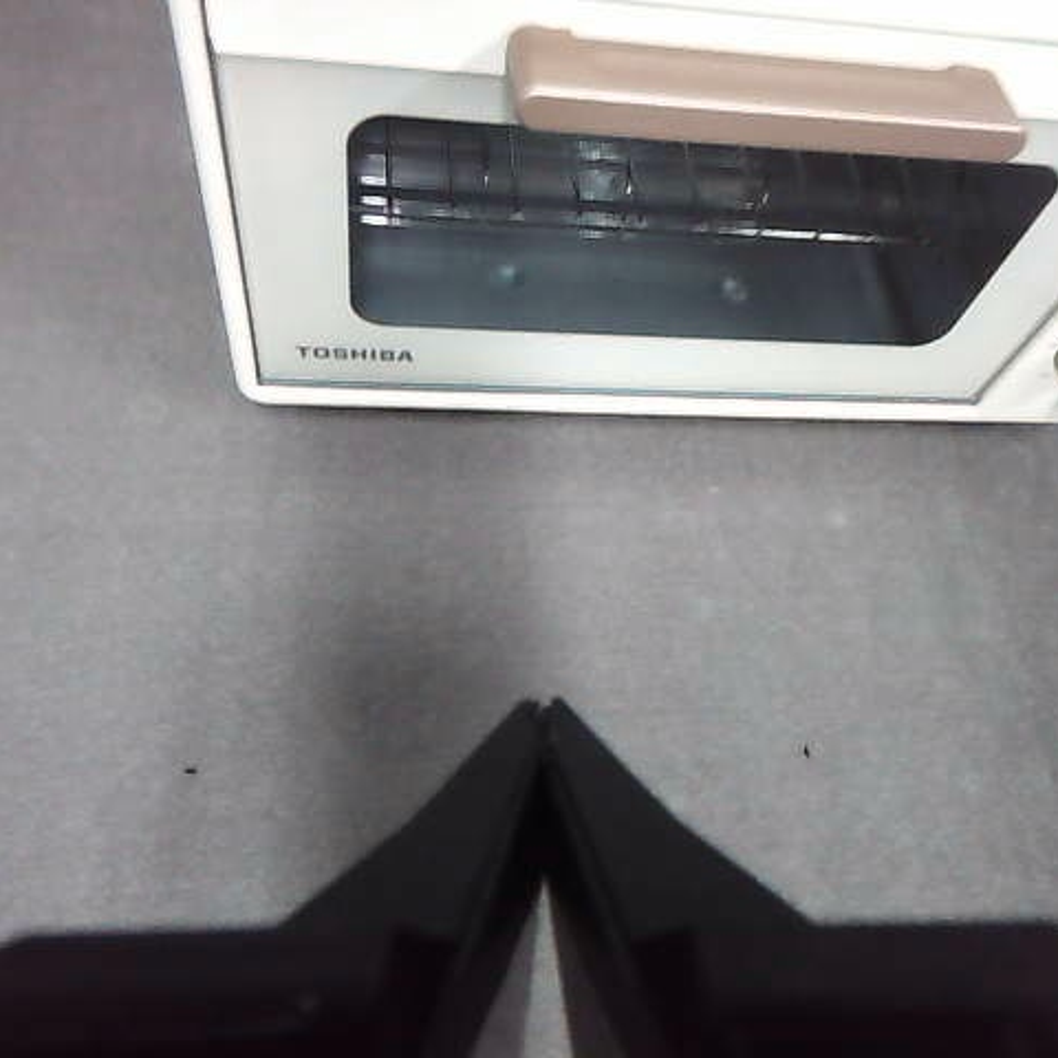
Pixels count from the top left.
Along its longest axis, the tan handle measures 13.2 centimetres.
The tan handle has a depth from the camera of 23.9 centimetres.
